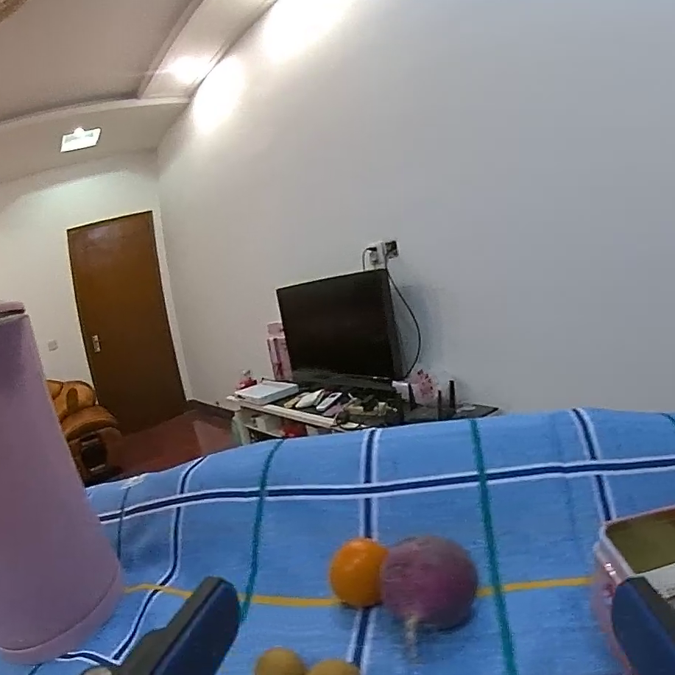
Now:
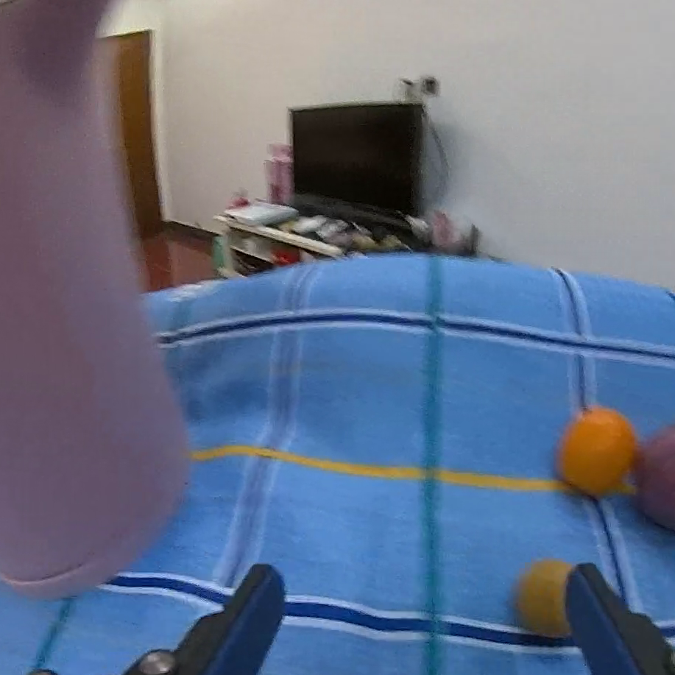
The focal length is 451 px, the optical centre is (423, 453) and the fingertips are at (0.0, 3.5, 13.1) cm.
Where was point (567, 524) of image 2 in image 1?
[331, 629]
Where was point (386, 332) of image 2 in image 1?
[231, 503]
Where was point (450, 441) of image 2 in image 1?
[263, 575]
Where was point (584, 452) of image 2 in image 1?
[339, 573]
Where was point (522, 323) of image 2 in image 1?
[323, 483]
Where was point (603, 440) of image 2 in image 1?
[351, 562]
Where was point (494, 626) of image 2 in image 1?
out of view
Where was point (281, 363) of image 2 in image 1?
[175, 530]
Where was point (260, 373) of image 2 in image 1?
[164, 537]
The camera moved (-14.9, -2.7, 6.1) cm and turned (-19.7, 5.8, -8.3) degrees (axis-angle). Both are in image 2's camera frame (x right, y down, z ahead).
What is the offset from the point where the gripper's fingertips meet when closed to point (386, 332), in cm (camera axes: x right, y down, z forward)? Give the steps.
Same point in image 1: (231, 503)
Lens distortion: too large to triangulate
Depth ≈ 22.5 cm
Right of the camera ≈ -1.9 cm
Down from the camera ≈ -6.2 cm
Offset = (right, down, depth) - fingertips = (-1.9, -6.2, 22.5) - (0.0, 3.5, 13.1) = (-1.9, -9.7, 9.4) cm
If I closed now, would that point be between the fingertips? no
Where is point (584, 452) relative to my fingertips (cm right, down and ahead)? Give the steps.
Same point in image 1: (339, 573)
Lens distortion: small
Corrected for the turn = (339, 573) rotated by (19.7, -5.8, 8.3) degrees = (288, 400)
Shift in x = 288 - 584 = -296 px
Pixels from centre = 288 - 423 = -135 px
Depth = (focal length · move right - pixels from centre · move ahead) / shift = (451 · (-14.9) - (-135) · 6.1) / (-296) = (-6719.9 - (-823.5)) / (-296) = -5896.4 / (-296) = 19.9 cm
Right of the camera ≈ 7.4 cm
Down from the camera ≈ -0.1 cm
Offset = (right, down, depth) - fingertips = (7.4, -0.1, 19.9) - (0.0, 3.5, 13.1) = (7.4, -3.6, 6.8) cm
If I closed now, would that point be between the fingertips? no
